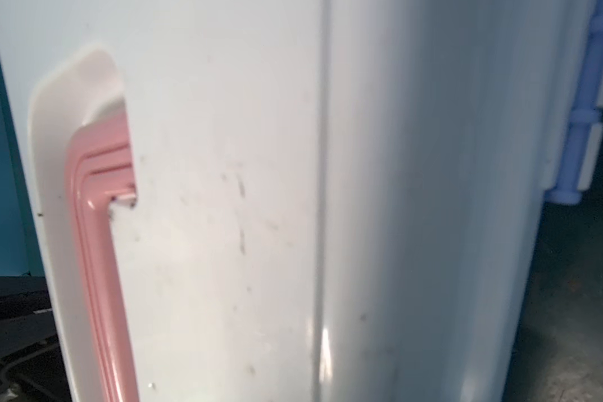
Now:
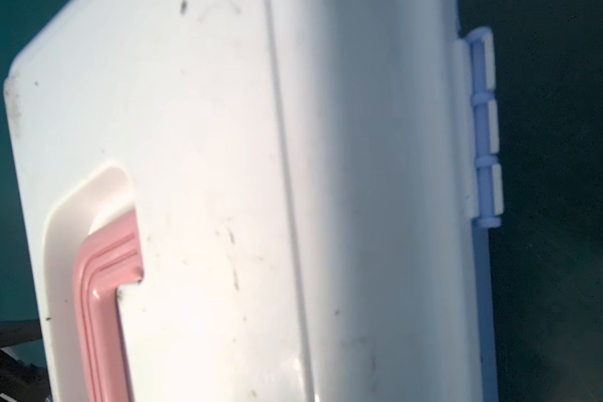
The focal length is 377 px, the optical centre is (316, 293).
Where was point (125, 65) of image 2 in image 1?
out of view
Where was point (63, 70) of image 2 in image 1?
out of view
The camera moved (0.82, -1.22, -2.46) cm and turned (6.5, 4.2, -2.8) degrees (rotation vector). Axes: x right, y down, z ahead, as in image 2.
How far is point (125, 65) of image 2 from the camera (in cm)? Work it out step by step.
Same point in image 1: out of view, so can't triangulate
Depth: about 8.6 cm
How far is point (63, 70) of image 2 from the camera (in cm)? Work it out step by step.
Same point in image 1: out of view, so can't triangulate
Depth: about 10.3 cm
